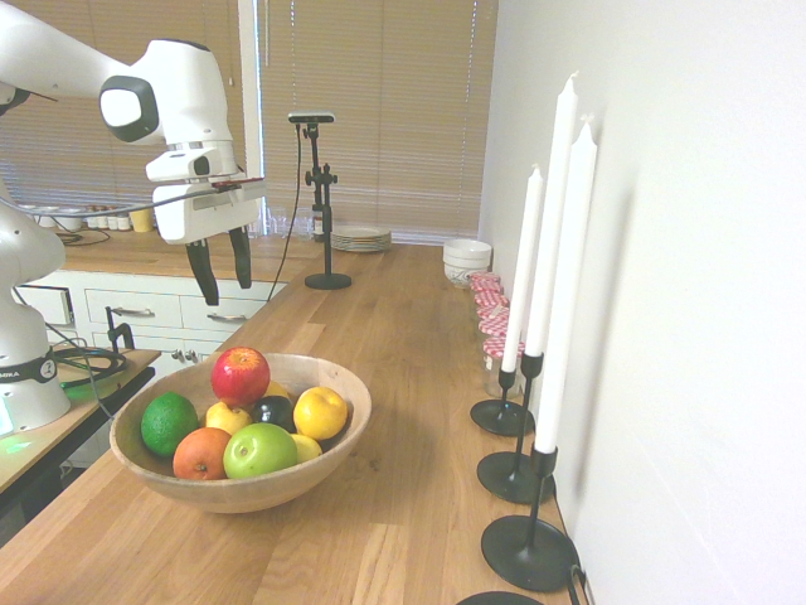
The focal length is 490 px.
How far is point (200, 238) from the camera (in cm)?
66.6
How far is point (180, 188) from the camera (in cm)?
61.2
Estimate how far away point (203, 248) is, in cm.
67.1
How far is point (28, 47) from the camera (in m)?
0.70
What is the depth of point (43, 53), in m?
0.71
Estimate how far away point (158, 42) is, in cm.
62.2
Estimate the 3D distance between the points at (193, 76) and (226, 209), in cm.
17.6
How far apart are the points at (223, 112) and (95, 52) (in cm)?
28.2
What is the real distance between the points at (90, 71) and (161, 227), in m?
0.35
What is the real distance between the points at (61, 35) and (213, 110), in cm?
30.4
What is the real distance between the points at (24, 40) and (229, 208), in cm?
36.8
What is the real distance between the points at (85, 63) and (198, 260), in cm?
38.0
